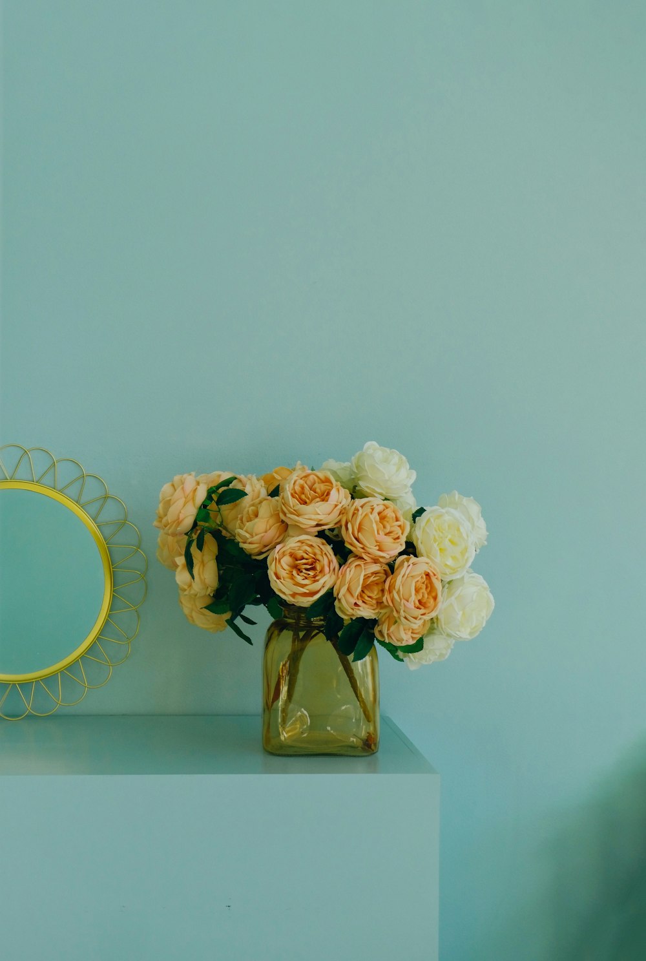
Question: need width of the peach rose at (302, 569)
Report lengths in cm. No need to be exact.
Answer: About 9 centimetres

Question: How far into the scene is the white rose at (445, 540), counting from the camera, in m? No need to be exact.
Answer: About 1.43 metres

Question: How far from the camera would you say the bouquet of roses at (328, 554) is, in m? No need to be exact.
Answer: About 1.43 metres

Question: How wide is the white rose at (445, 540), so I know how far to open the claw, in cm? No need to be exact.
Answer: About 10 centimetres

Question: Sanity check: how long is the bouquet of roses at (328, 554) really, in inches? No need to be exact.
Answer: About 17 inches

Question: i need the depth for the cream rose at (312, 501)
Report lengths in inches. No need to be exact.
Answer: About 56 inches

